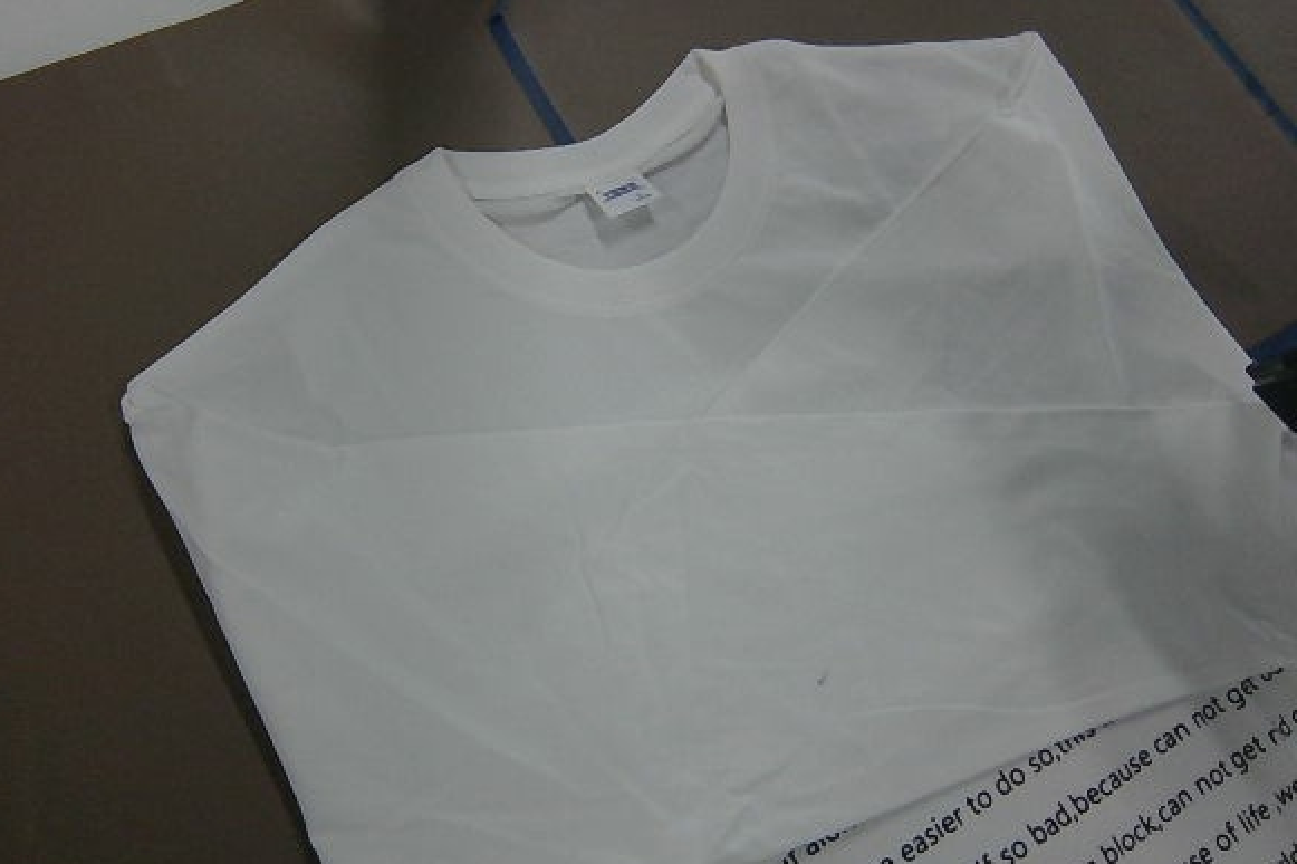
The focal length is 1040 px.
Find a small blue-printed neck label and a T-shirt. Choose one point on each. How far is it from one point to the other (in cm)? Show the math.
Small blue-printed neck label: pixel (619, 197), depth ≈ 51.2 cm
T-shirt: pixel (644, 543), depth ≈ 45.3 cm
Difference in the image plane ≈ 16.5 cm
Depth difference = 51.2 - 45.3 = 5.9 cm
Distance = √(difference in the image plane² + depth difference²) = √(16.5² + 5.9²) = 17.5 cm
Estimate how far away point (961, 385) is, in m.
0.506
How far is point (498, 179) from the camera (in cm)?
50.7
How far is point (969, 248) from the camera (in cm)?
53.5
